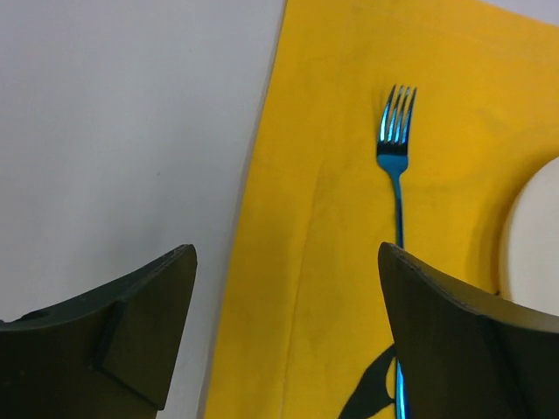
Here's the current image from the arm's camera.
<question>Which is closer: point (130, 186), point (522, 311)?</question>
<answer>point (522, 311)</answer>
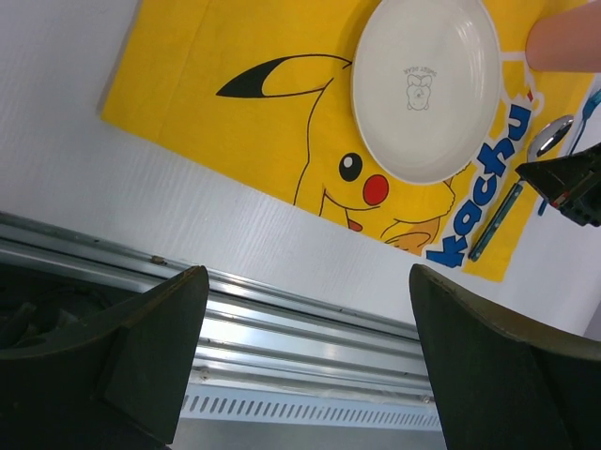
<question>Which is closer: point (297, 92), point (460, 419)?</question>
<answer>point (460, 419)</answer>
